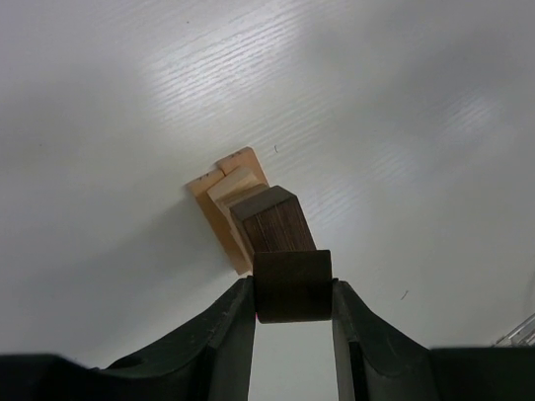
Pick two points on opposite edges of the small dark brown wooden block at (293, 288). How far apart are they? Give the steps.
Physical size ~ 2.8 cm
Opposite edges: (292, 252), (294, 321)
Size in the image = sqrt((294 - 292)**2 + (321 - 252)**2) = 69 px
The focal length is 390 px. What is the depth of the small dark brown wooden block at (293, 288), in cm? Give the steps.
Distance from the camera = focal length * physical size / size in the image = 390 * 2.8 / 69 = 15.8 cm
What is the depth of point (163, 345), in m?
0.083
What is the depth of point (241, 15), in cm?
24.4
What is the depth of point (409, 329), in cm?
38.7
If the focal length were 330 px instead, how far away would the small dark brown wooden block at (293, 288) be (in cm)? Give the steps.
Distance from the camera = focal length * physical size / size in the image = 330 * 2.8 / 69 = 13.4 cm
